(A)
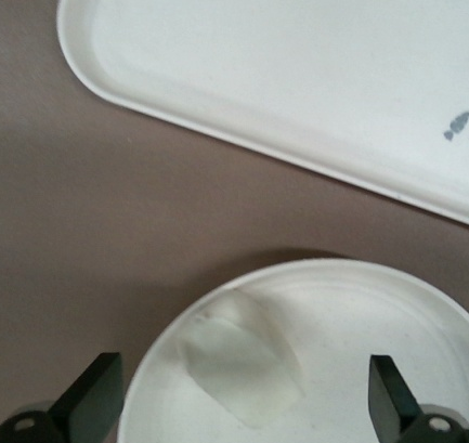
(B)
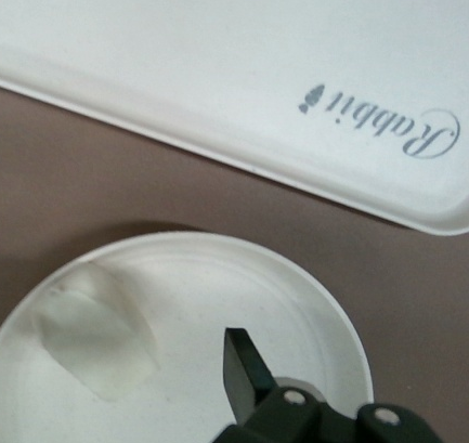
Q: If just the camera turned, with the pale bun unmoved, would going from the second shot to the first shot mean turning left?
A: yes
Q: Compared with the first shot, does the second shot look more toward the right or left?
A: right
